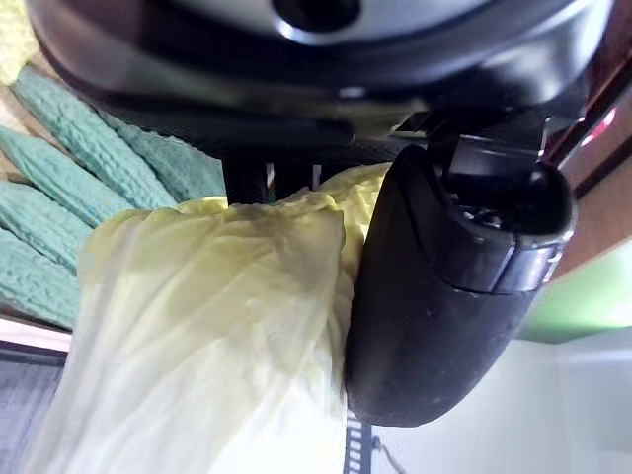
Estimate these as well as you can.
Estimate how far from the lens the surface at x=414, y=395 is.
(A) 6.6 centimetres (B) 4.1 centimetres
A
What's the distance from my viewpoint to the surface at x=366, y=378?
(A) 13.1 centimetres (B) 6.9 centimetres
B
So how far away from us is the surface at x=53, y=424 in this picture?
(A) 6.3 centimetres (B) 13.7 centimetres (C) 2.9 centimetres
A
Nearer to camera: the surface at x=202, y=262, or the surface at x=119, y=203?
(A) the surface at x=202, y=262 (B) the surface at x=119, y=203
A
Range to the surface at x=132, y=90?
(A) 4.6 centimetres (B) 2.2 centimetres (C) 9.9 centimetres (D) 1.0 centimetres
A
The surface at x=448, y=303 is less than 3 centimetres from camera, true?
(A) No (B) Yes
A
